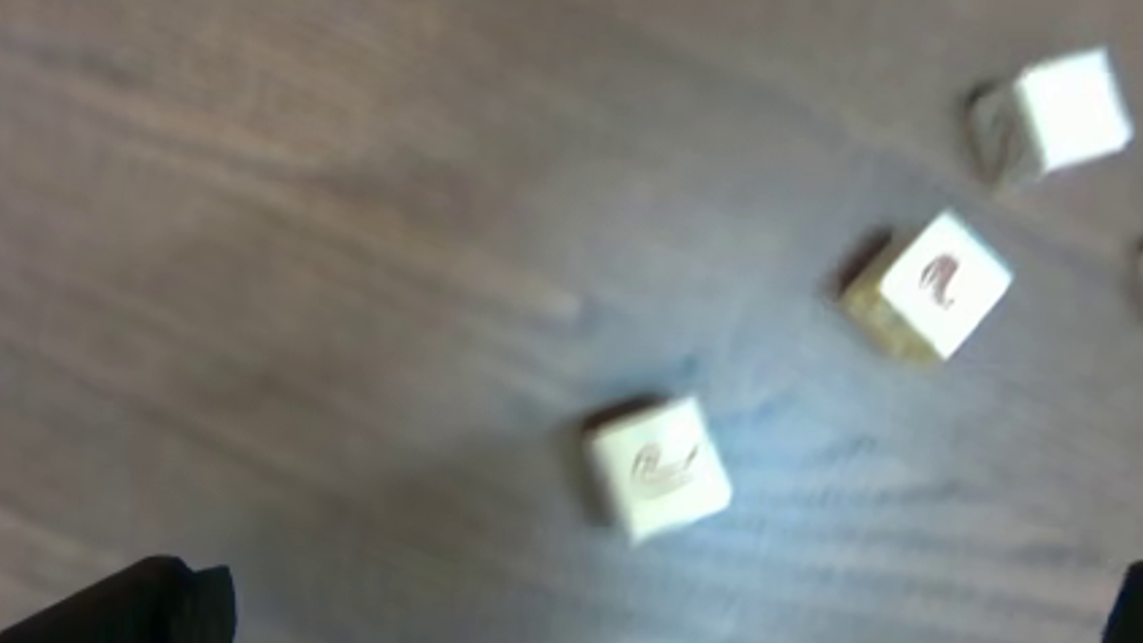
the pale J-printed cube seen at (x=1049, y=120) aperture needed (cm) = 3.2
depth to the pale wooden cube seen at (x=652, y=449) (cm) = 23.5
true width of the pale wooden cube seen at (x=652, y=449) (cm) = 3.2
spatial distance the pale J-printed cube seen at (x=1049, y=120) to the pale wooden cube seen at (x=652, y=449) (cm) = 15.8
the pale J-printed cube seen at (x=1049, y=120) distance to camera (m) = 0.267
